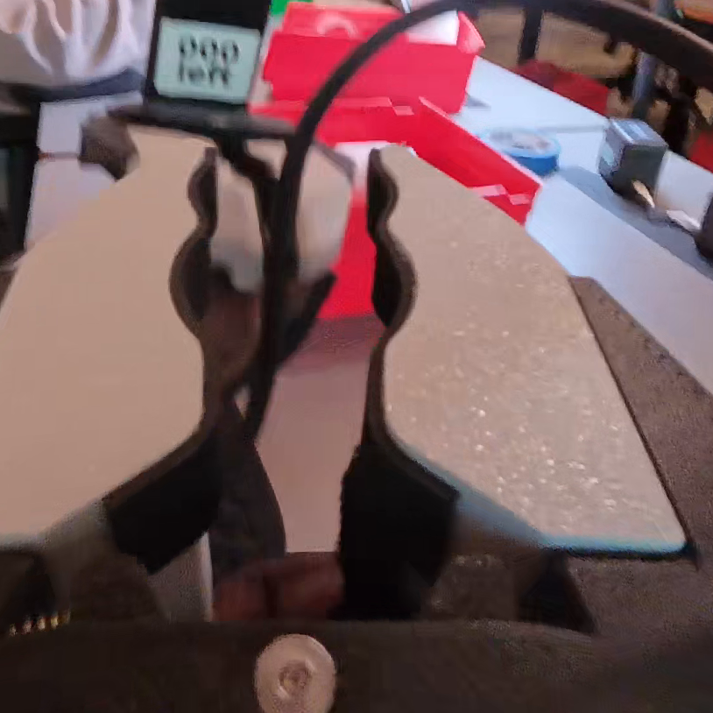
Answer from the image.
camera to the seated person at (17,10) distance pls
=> 32.2 inches
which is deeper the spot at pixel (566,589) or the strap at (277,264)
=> The strap at (277,264)
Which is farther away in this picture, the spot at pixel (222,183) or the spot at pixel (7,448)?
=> The spot at pixel (222,183)
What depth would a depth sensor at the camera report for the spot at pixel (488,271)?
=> 3.8 inches
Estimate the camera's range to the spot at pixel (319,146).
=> 9.5 inches
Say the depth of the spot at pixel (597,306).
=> 3.7 inches
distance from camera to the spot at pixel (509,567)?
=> 2.8 inches
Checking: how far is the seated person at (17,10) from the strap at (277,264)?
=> 35.6 inches
